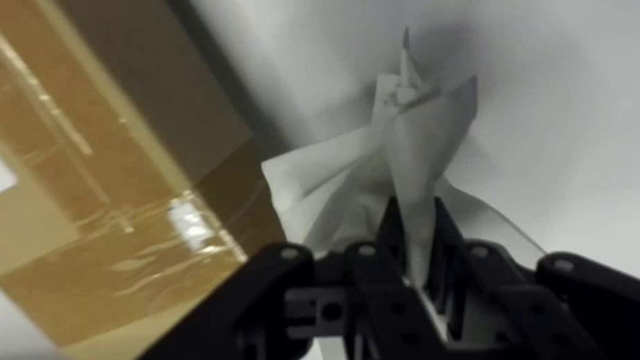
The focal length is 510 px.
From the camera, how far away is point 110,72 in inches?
7.43

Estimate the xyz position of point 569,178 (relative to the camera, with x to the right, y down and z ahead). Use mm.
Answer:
(136, -1, 279)

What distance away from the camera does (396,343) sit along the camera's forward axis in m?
0.086

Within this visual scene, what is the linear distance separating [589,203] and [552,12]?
112 mm

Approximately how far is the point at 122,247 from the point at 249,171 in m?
0.064

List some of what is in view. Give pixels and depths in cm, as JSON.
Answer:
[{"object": "crumpled white tissue", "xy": [422, 131], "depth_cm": 15.3}, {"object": "box", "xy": [101, 200], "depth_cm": 21.2}]

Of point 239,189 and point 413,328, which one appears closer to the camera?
point 413,328

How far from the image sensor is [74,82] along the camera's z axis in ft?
0.621

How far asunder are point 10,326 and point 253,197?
192mm

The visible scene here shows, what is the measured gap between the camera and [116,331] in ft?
0.813

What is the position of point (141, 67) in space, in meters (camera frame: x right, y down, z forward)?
(-0.070, -0.044, 0.199)

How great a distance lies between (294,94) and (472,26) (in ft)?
0.301

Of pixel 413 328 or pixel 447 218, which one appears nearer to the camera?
pixel 413 328

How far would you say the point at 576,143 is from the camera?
0.270 meters

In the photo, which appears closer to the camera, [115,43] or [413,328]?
[413,328]

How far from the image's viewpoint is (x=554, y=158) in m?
0.272

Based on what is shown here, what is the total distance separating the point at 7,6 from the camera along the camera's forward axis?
0.584ft

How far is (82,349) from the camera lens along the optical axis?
25.8 centimetres
